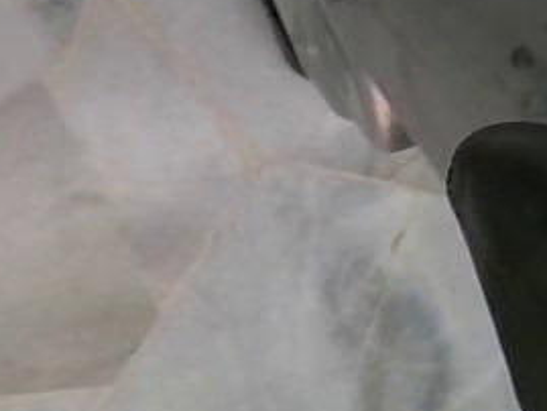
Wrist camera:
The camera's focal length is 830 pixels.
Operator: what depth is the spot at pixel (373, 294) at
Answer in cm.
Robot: Roughly 71.2 cm.
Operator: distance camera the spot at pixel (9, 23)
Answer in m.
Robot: It's roughly 0.591 m from the lens.
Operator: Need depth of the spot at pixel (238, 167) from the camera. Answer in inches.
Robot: 25.8 in, roughly.
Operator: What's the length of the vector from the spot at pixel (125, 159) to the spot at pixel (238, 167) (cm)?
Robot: I get 9.0 cm.
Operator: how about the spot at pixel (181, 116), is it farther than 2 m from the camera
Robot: nope
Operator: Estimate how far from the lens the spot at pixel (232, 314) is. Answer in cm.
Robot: It's 70.4 cm away.
